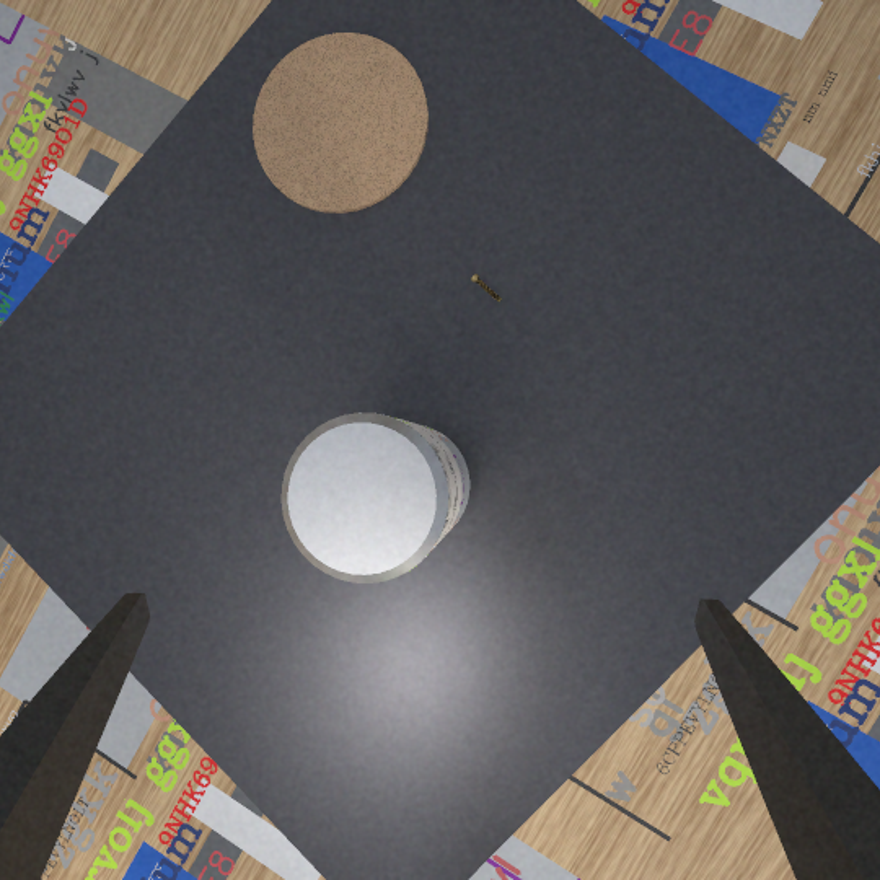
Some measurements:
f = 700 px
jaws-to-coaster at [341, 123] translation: Left by 5 centimeters, up by 5 centimeters, forward by 33 centimeters.
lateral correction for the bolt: Right by 3 centimeters.
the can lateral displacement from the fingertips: Left by 2 centimeters.
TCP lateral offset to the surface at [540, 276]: Right by 6 centimeters.
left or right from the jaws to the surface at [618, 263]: Right.
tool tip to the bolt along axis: 27 centimeters.
